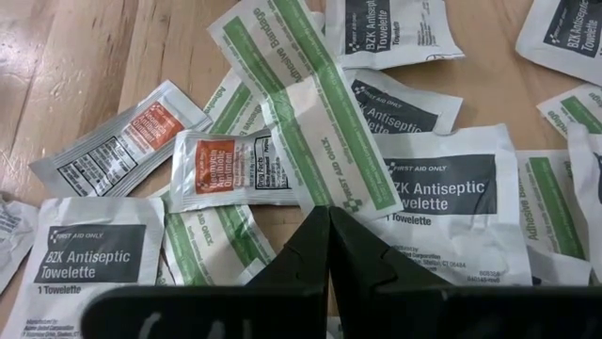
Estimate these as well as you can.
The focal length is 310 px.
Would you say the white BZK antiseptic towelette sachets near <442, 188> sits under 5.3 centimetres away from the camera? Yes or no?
No
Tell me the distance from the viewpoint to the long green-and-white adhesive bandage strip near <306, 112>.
10.8 centimetres
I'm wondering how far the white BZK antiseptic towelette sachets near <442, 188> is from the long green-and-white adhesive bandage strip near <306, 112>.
5.5 centimetres
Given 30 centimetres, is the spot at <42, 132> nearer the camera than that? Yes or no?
Yes
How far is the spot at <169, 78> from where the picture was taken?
13.6 centimetres
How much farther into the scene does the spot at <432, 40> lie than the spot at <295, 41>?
2.6 centimetres
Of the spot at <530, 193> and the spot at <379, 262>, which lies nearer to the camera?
The spot at <379, 262>
